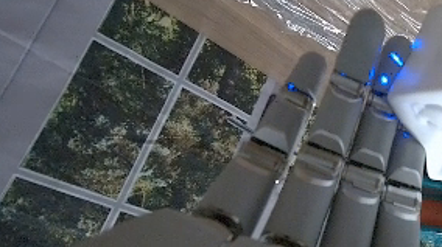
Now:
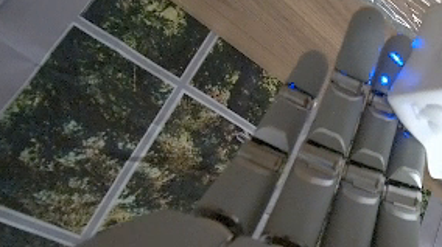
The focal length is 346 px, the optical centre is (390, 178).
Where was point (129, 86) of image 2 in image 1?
[140, 85]
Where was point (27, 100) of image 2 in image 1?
[67, 101]
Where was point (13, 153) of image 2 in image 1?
[63, 142]
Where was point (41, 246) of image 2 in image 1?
[90, 208]
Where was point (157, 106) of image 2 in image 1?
[163, 99]
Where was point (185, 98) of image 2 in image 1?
[184, 91]
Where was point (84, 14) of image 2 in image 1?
[100, 30]
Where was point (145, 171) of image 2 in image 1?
[158, 151]
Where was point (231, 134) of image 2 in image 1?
[222, 117]
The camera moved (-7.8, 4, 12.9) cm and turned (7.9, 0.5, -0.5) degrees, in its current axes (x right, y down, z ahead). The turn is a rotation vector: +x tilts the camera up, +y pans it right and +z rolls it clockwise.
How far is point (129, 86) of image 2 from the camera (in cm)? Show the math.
In image 1: (140, 85)
Lens distortion: small, but non-square pixels can throw off triangulation
Depth by eye: about 41.1 cm
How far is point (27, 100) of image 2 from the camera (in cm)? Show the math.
In image 1: (67, 101)
Lens distortion: small, but non-square pixels can throw off triangulation
Depth by eye: about 36.0 cm
